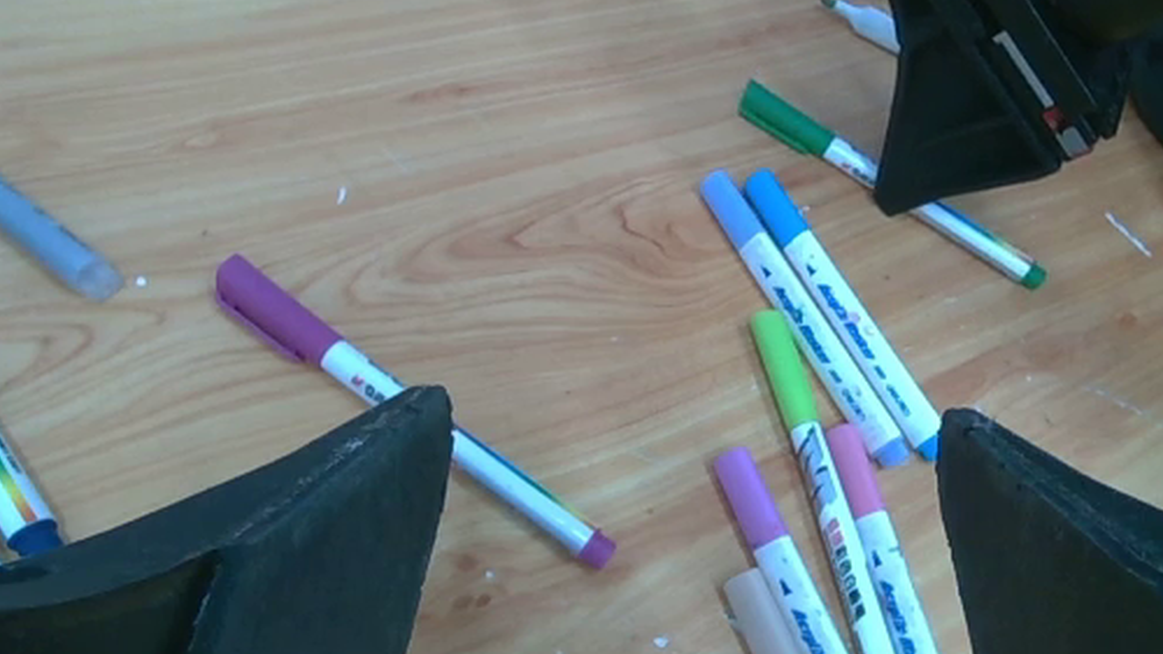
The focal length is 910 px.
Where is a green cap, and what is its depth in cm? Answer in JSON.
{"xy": [771, 331], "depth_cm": 30.6}
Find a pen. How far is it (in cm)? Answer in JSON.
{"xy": [250, 296], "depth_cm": 26.2}
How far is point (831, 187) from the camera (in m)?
0.36
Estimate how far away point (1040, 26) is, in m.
0.26
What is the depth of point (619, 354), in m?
0.30
